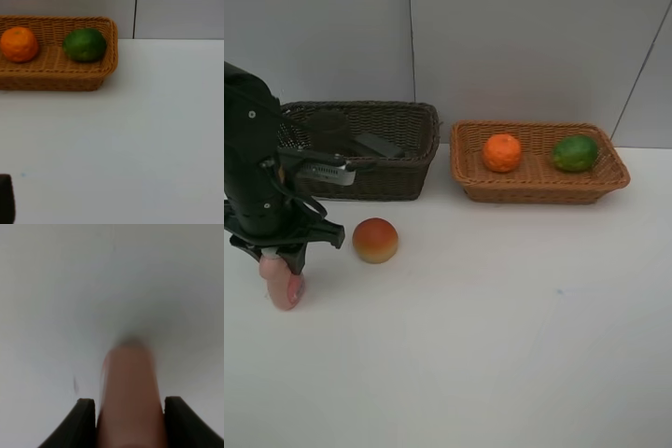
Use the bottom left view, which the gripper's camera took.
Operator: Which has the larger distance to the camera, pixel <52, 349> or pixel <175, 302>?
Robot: pixel <52, 349>
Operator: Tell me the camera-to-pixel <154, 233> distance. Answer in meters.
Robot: 0.161 m
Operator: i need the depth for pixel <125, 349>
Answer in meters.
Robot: 0.185 m
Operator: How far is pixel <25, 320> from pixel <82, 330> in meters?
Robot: 0.039 m
